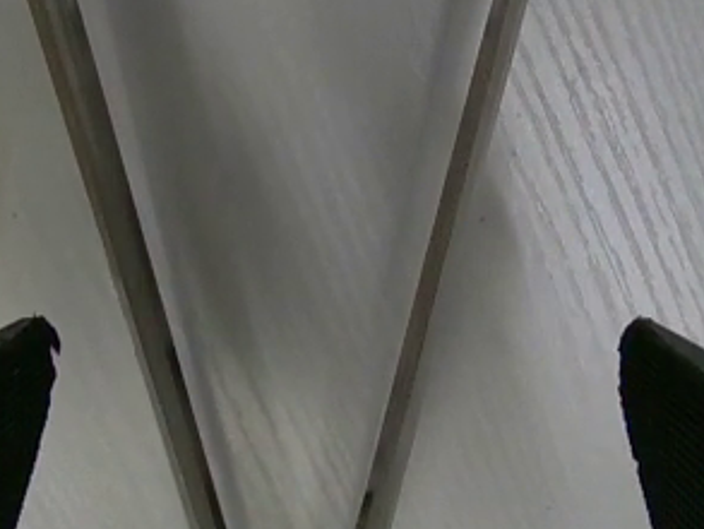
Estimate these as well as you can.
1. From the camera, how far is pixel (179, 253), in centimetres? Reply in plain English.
From the lens, pixel (179, 253) is about 18.5 cm away.
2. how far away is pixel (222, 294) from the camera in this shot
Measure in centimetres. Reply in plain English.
The distance from the camera to pixel (222, 294) is 18.7 cm.
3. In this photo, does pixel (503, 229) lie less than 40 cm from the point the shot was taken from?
yep
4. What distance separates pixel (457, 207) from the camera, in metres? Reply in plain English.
Pixel (457, 207) is at a depth of 0.183 m.
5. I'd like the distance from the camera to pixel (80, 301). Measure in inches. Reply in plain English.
The range from the camera to pixel (80, 301) is 7.4 in.
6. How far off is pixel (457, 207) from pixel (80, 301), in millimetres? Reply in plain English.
The distance from pixel (80, 301) to pixel (457, 207) is 76 mm.
